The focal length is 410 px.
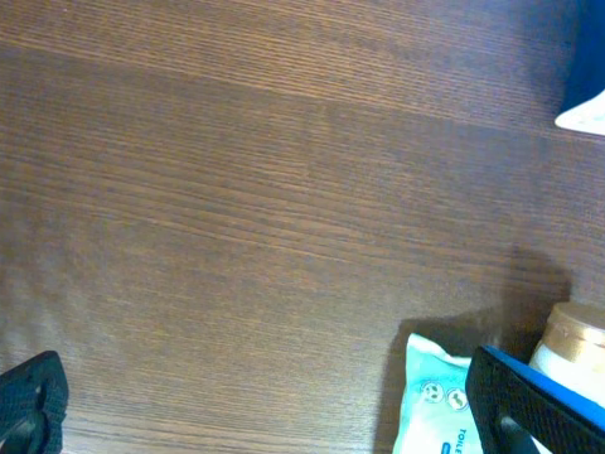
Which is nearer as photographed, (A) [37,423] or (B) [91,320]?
(A) [37,423]

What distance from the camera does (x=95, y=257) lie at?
0.277 meters

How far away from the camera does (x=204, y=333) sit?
28.7 cm

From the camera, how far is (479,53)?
282mm

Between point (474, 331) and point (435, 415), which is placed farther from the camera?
point (474, 331)

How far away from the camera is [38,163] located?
0.268 m

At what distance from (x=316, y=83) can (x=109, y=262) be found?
0.190 metres

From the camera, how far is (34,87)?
0.264m

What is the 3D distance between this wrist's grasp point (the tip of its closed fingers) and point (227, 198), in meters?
0.197

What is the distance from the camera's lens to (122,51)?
0.266m

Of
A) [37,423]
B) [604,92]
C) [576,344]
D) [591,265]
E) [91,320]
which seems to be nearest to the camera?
[37,423]

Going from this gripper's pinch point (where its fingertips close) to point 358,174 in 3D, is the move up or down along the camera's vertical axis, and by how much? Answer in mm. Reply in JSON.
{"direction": "up", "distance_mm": 70}

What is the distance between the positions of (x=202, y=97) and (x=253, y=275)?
127 millimetres

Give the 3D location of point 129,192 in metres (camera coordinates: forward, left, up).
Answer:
(0.274, 0.120, 0.024)

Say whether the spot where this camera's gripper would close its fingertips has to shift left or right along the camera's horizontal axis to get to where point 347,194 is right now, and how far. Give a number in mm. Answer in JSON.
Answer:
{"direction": "right", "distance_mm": 39}

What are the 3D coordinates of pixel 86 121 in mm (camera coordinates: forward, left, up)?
(268, 148, 72)

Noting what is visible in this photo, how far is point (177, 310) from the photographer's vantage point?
0.284 m

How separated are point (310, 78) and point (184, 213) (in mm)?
125

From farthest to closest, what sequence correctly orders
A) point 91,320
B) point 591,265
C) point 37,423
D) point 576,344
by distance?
point 591,265
point 91,320
point 576,344
point 37,423

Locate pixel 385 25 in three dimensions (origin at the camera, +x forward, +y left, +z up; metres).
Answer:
(0.276, -0.054, 0.134)

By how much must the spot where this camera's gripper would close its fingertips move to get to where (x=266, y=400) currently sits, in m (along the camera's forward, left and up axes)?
(0.200, 0.018, -0.092)

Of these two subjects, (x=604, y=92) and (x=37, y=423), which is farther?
(x=604, y=92)

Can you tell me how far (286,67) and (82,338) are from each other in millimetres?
238

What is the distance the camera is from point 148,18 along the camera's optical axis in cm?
26.5

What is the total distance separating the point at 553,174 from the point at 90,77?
32.4 cm

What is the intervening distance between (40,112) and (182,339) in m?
0.185

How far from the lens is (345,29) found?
0.275m
